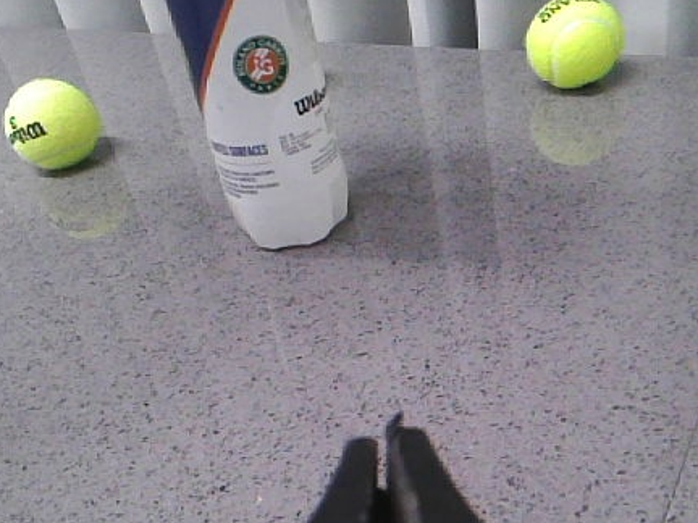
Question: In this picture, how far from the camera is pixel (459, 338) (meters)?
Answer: 0.370 meters

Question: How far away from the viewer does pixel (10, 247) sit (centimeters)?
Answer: 53.5 centimeters

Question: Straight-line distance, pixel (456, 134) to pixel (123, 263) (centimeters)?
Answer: 23.9 centimeters

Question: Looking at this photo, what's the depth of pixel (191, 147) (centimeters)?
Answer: 62.1 centimeters

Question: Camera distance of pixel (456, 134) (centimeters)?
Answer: 55.3 centimeters

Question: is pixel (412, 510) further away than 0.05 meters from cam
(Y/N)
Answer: Y

